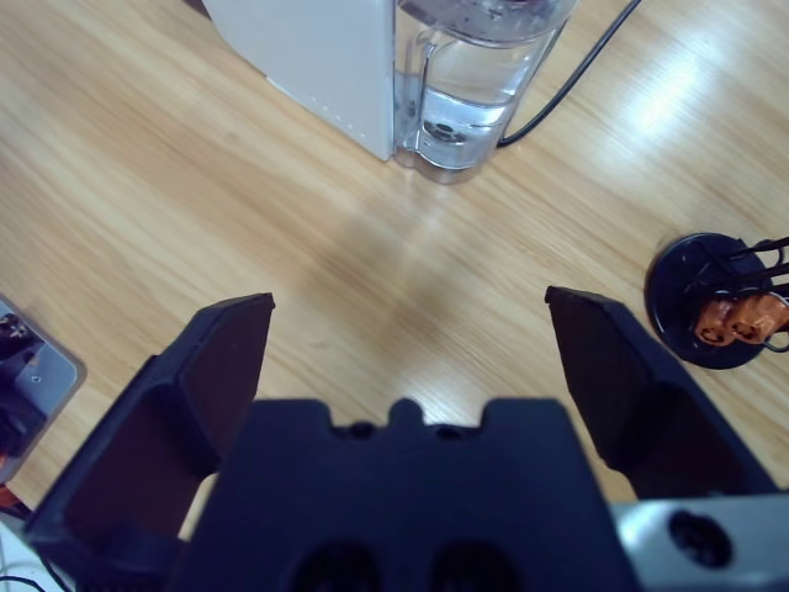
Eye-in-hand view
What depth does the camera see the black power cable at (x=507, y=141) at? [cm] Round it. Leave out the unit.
30

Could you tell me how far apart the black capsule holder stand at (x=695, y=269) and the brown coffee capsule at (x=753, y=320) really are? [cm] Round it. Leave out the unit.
8

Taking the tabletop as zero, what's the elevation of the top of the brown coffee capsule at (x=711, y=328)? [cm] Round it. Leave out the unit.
5

